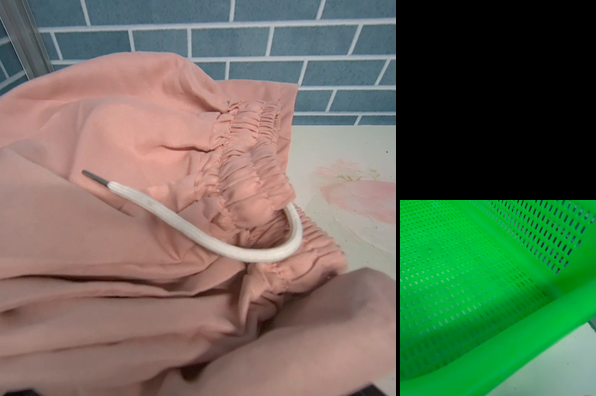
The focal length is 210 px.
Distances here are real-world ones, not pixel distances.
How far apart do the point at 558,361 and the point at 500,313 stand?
2.65 inches

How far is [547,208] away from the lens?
22.6 centimetres

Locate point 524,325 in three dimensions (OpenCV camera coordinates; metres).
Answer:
(0.011, 0.011, 0.095)

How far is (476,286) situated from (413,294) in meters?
0.068

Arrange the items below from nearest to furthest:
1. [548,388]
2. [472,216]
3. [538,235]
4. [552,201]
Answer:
[548,388], [552,201], [538,235], [472,216]

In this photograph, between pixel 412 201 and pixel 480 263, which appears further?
pixel 412 201

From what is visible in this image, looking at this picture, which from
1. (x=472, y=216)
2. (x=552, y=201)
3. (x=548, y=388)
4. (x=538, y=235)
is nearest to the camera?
(x=548, y=388)

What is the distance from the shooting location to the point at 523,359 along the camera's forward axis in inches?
3.35

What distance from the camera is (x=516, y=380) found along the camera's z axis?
0.617 feet

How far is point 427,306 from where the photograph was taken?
0.204m

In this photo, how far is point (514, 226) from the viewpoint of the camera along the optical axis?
0.884ft

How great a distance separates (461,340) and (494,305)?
0.178ft

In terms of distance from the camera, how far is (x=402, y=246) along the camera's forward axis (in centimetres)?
24.6

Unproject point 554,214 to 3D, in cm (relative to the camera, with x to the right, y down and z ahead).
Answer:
(5.6, -8.1, 22.3)

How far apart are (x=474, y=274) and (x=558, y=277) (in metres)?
0.093

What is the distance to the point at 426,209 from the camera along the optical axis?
11.91 inches

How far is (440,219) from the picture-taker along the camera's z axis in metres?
0.292

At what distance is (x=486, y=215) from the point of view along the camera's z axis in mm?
301

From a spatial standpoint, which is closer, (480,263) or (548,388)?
(548,388)

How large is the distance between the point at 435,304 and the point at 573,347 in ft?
0.467

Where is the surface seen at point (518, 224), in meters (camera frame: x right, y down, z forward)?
(0.024, -0.086, 0.266)
